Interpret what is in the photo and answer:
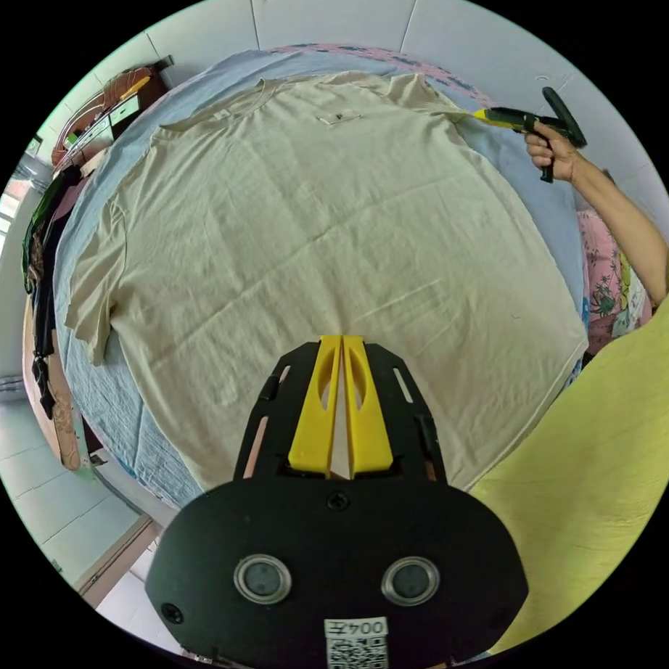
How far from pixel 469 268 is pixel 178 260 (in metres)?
0.416

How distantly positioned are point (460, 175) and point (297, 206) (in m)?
0.279

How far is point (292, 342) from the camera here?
233 millimetres

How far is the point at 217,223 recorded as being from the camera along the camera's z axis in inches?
9.39

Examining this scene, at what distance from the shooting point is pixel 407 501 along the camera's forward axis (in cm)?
4.3

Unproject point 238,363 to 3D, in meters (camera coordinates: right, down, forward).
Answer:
(-0.116, 0.034, 0.230)

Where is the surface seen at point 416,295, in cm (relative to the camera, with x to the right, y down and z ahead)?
(10.1, -4.9, 23.9)

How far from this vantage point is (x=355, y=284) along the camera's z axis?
238mm

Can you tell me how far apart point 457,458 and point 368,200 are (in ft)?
1.277

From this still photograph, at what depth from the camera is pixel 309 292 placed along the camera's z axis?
0.777 feet

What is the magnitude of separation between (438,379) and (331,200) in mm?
275

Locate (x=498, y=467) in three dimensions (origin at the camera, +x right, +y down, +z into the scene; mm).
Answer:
(284, 228, 235)

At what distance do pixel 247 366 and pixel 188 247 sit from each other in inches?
7.72

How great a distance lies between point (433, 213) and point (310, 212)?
6.85 inches

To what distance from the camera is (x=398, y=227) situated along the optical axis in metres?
0.243

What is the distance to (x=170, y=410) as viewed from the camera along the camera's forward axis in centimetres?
21.7

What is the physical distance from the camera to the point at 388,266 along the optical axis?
9.45 inches

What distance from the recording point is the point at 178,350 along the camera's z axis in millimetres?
226
